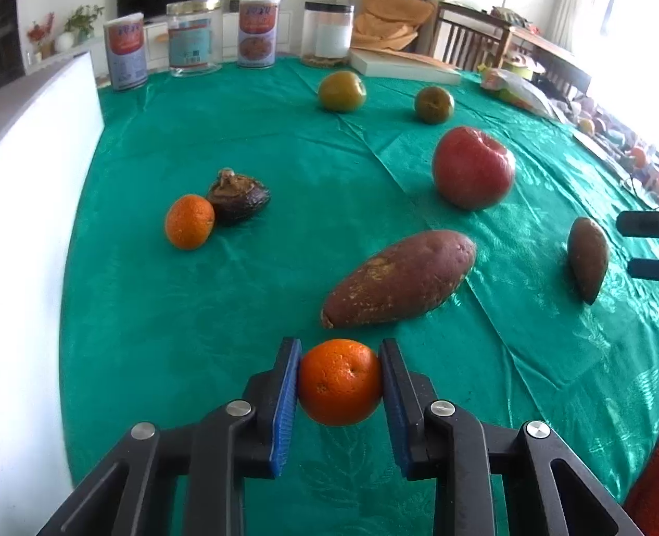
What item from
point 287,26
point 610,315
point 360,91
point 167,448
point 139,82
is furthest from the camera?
point 287,26

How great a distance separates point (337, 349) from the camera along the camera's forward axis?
0.108 meters

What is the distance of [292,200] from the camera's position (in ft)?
0.722

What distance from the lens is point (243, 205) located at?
18.6cm

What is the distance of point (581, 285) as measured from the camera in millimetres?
192

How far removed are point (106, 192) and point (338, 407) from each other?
0.238 metres

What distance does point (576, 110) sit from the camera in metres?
0.714

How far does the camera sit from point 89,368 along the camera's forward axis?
12.4cm

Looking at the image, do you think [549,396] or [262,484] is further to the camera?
[549,396]

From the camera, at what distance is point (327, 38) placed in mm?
420

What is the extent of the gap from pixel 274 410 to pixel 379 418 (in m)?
0.072

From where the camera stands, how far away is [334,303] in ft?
0.480

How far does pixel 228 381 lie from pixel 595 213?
0.407m

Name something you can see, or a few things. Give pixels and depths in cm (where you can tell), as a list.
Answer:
- large sweet potato (401, 278): 14.6 cm
- white board (3, 242)
- flat box (404, 69): 45.8 cm
- green tablecloth (185, 311): 15.5 cm
- small sweet potato (587, 259): 18.9 cm
- red apple (472, 167): 20.4 cm

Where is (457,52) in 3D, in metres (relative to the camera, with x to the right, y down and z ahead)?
(0.919, -1.553, 1.801)

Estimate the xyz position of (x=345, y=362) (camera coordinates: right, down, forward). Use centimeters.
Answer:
(0.5, 3.2, 10.4)

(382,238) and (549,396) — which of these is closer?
(549,396)

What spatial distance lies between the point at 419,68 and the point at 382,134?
0.279 metres
